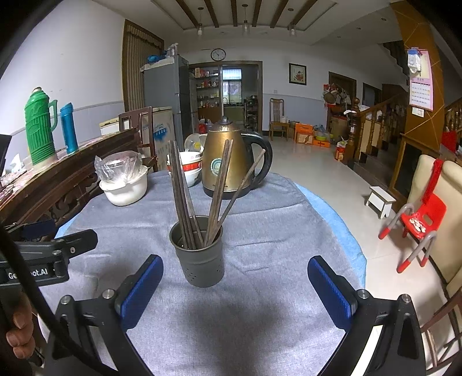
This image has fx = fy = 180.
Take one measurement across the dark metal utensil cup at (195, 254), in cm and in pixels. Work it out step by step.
True size ≈ 7.1 cm
Edge pixels: (176, 255), (223, 253)
Size in the image = √((223 - 176)² + (255 - 253)²) = 47 px
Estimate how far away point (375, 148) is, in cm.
225.5
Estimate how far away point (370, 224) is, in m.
1.279
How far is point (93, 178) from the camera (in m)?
0.569
